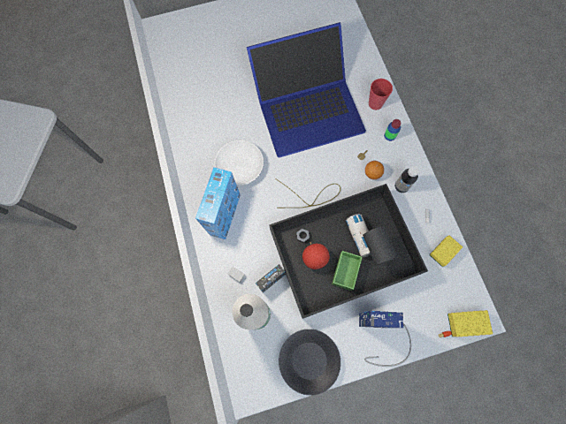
> Of the bottle at 251,312 and the plate at 309,361, which is a longer way from the camera?
plate
> Depth of the cup at 379,90 from the viewer, in meters? Digits only.
1.36
> From where this photo was taken, how far away is point 422,382, in meters? Digits only.
1.70
> Of point 554,204 and the tray at 347,270, which lies nearer to the camera?
tray at 347,270
